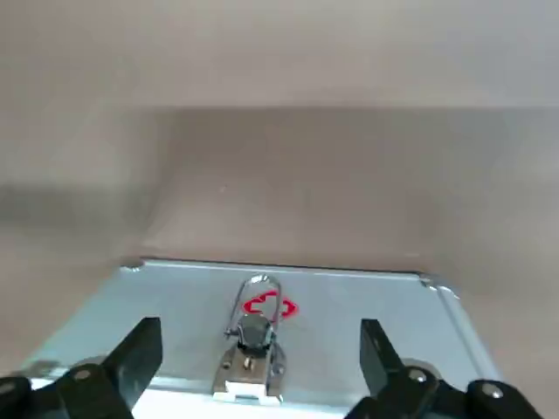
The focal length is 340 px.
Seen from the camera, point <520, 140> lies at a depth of 22.2cm.
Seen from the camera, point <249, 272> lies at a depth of 27.4cm.
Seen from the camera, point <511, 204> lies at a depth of 24.0cm.
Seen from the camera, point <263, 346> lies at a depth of 18.7cm.
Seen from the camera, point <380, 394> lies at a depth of 8.1cm.
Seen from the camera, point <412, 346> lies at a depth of 20.9cm.
